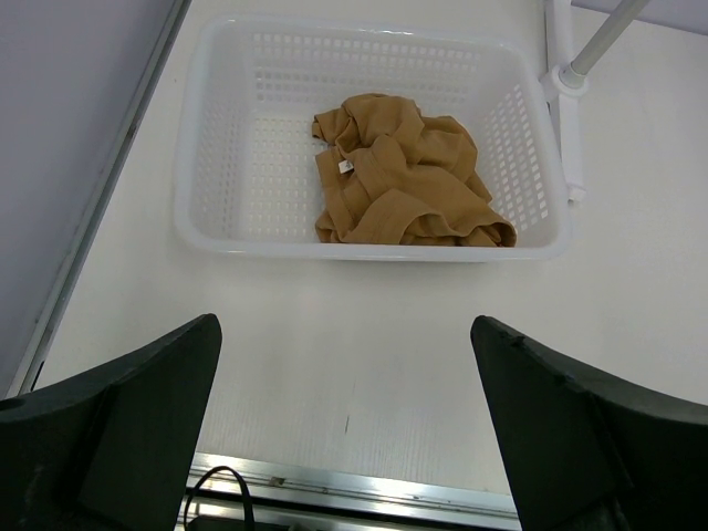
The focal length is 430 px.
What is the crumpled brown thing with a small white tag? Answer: It's a piece of brown fabric, possibly a garment.
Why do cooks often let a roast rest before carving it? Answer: Resting helps the meat keep more of its juices when it's cut.
distance from camera to the surface at column 347, row 460 in inches? Use a full sentence. Answer: The camera sees the surface at column 347, row 460 at a depth of 15.3 in.
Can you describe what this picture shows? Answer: A crumpled brown cloth lies in a white perforated plastic basket on a pale tabletop, with two dark gripper fingers reaching in from the bottom corners.
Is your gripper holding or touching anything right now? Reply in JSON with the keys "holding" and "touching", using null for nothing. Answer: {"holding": null, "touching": null}
Find out if the surface at column 123, row 373 is farther than 6 in from the camera Answer: nope
Estimate depth: the white basket located at column 370, row 249. Use inches. Use a full sentence. Answer: The distance between the lens and the white basket located at column 370, row 249 is 14.0 in.
In three-dimensional space, how far apart are the white basket located at column 370, row 249 and the surface at column 431, row 366 in inches? Use a full sentence. Answer: distance from the white basket located at column 370, row 249 to the surface at column 431, row 366 is roughly 5.9 in
